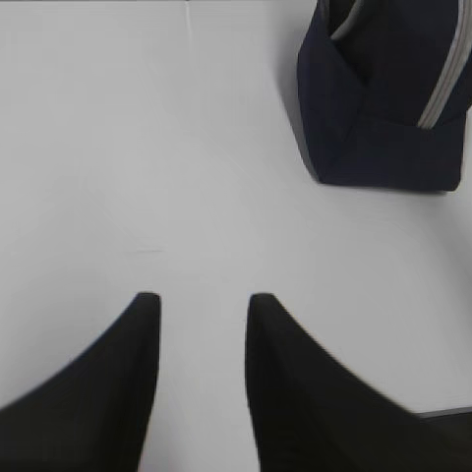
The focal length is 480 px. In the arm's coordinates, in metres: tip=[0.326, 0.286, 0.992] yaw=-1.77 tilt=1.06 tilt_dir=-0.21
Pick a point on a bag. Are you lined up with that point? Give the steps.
Bag: pixel (392, 71)
Going straight down, the gripper lands: below the image
Gap right in the image ≈ 0.149 m
Gap up in the image ≈ 0.282 m
Image right, in the arm's axes = (cos(yaw), sin(yaw)) = (cos(-1.77), sin(-1.77)) = (-0.198, -0.980)
Image up, in the arm's axes = (-sin(yaw), cos(yaw)) = (0.980, -0.198)
Move = gap right × image right + gap up × image up = 0.149 × (-0.198, -0.980) + 0.282 × (0.980, -0.198) = (0.247, -0.202) m
Goal = tip + move = (0.326, 0.286) + (0.247, -0.202) = (0.573, 0.084) m
Distance to move = √(0.247² + (-0.202)²) = 0.319 m
Lined up (within 0.02 m)? 0.319 ≥ 0.02, so no
